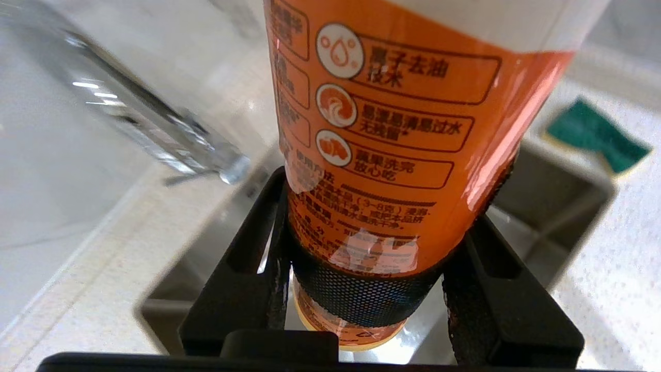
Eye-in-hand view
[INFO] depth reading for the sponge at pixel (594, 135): 40.4 centimeters
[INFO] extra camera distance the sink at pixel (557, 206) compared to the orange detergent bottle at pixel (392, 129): 37.6 centimeters
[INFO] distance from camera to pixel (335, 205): 6.4 centimeters
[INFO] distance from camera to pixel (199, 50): 44.6 centimeters
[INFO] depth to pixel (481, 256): 8.0 centimeters
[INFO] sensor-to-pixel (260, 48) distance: 51.8 centimeters
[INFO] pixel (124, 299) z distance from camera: 47.8 centimeters
